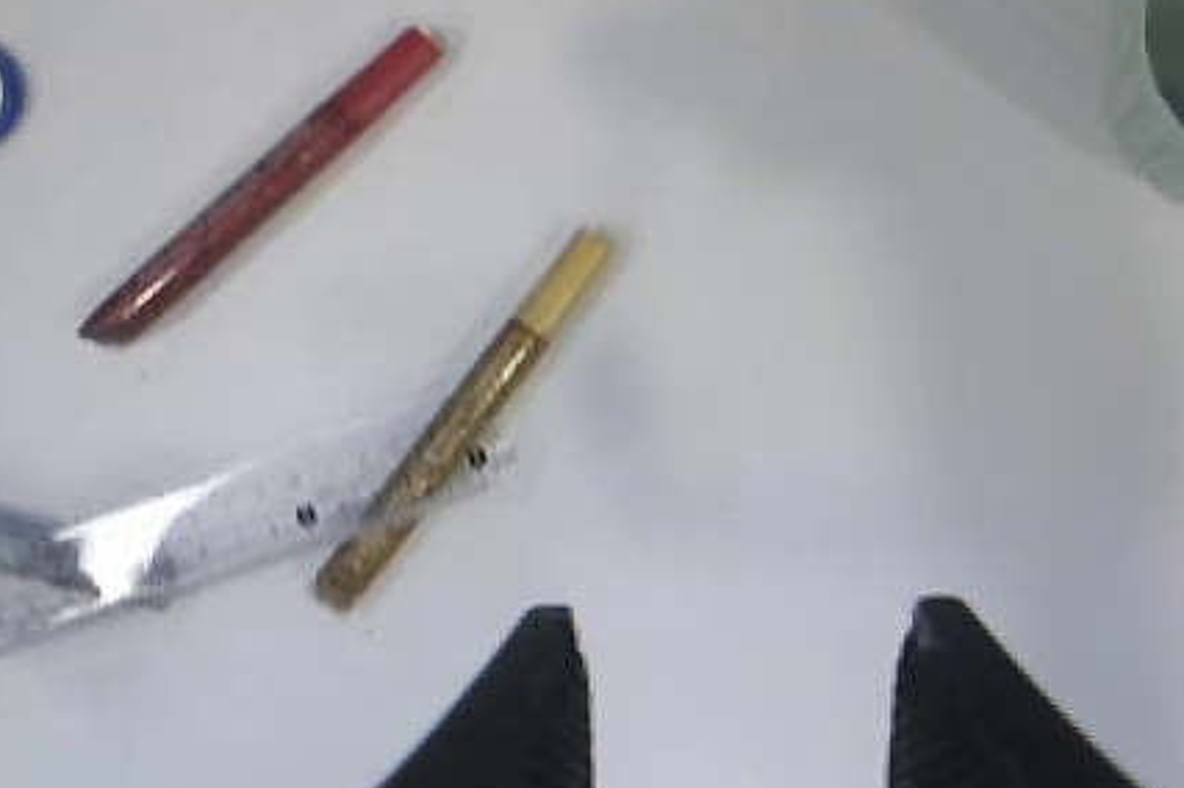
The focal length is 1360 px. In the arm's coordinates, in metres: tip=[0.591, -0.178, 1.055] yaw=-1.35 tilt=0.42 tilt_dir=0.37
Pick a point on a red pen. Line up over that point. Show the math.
Red pen: pixel (381, 87)
Going straight down, the gripper lands at: (778, 433)
Offset right in the image: about -0.113 m
Offset up in the image: about 0.099 m
Image right, in the arm's axes = (cos(yaw), sin(yaw)) = (cos(-1.35), sin(-1.35)) = (0.219, -0.976)
Image up, in the arm's axes = (-sin(yaw), cos(yaw)) = (0.976, 0.219)
Move = offset right * image right + offset up * image up = -0.113 * (0.219, -0.976) + 0.099 * (0.976, 0.219) = (0.072, 0.132) m
New position = tip + move = (0.591, -0.178) + (0.072, 0.132) = (0.663, -0.046) m
Length of the move = sqrt(0.072^2 + 0.132^2) = 0.150 m
Lined up to begin with (within 0.02 m)? 0.150 >= 0.02, so no
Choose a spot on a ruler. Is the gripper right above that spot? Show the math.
Ruler: pixel (275, 506)
Going straight down, the gripper lands at: (778, 433)
Offset right in the image: about -0.143 m
Offset up in the image: about -0.019 m
Image right, in the arm's axes = (cos(yaw), sin(yaw)) = (cos(-1.35), sin(-1.35)) = (0.219, -0.976)
Image up, in the arm's axes = (-sin(yaw), cos(yaw)) = (0.976, 0.219)
Move = offset right * image right + offset up * image up = -0.143 * (0.219, -0.976) + (-0.019) * (0.976, 0.219) = (-0.050, 0.135) m
New position = tip + move = (0.591, -0.178) + (-0.050, 0.135) = (0.541, -0.043) m
Length of the move = sqrt((-0.050)^2 + 0.135^2) = 0.144 m
Lined up (within 0.02 m)? 0.144 >= 0.02, so no
